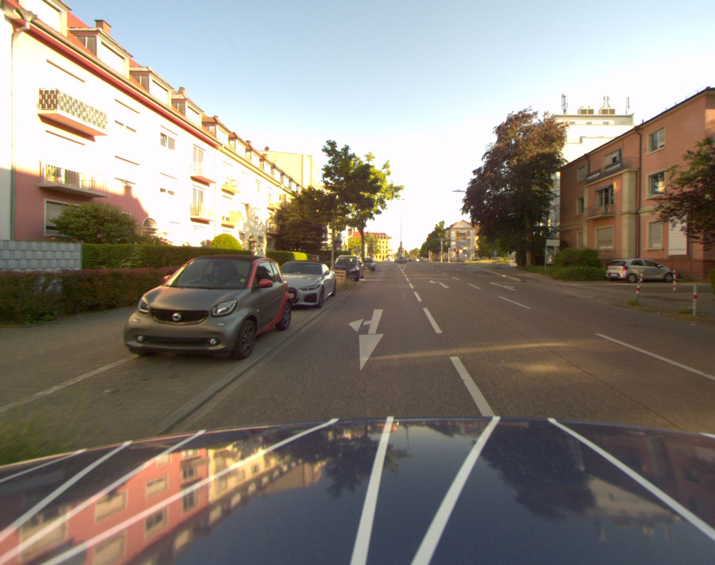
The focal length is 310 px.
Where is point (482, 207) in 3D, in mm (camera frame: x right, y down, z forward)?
(12747, -7629, 30061)

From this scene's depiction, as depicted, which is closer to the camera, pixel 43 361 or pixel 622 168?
pixel 43 361

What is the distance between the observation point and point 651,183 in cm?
2014

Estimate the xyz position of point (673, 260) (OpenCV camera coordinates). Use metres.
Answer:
(20.98, -1.42, 18.54)

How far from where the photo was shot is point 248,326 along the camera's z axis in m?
5.08

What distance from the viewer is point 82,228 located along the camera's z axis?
13.6 meters

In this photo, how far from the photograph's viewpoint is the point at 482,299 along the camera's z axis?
11977 mm

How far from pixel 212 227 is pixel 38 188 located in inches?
478

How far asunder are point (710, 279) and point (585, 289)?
656 cm

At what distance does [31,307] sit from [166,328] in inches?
169

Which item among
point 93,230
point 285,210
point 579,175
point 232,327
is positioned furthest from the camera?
point 285,210

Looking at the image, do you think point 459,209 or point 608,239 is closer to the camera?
point 608,239

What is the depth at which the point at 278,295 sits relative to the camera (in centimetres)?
639

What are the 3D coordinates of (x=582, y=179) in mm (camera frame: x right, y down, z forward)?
(22516, -10249, 28358)

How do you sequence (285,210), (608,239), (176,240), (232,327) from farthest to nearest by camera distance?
(285,210), (608,239), (176,240), (232,327)

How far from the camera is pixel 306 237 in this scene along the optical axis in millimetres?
40098

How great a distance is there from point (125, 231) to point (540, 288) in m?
20.9

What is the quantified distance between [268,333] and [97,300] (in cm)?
511

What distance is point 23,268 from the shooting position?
778 centimetres

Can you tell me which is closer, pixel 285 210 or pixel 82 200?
pixel 82 200

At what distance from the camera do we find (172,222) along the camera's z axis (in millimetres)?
21800

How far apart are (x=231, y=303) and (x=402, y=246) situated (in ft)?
216

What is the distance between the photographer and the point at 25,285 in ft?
22.5
